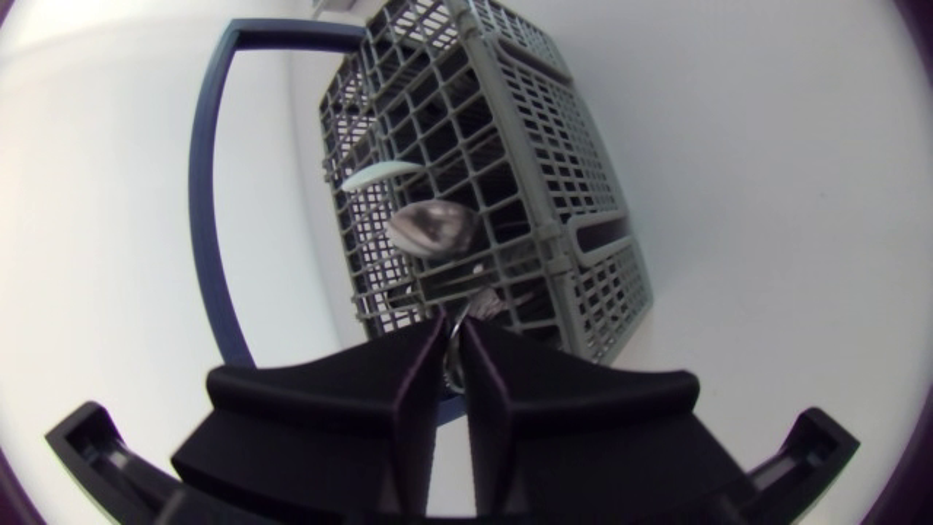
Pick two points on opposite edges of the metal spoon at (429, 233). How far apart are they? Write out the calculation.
Physical size ≈ 2.2 cm
Endpoints: (424, 257), (438, 200)
Size in the image = √((438 - 424)² + (257 - 200)²) = 59 px
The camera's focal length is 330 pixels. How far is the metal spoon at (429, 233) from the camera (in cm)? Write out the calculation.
Distance from the camera = focal length × physical size / size in the image = 330 × 2.2 / 59 = 12.3 cm
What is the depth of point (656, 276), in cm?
18.1
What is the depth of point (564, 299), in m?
0.106
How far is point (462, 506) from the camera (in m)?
0.354
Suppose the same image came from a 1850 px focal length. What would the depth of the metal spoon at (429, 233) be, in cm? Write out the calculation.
Distance from the camera = focal length × physical size / size in the image = 1850 × 2.2 / 59 = 69.0 cm
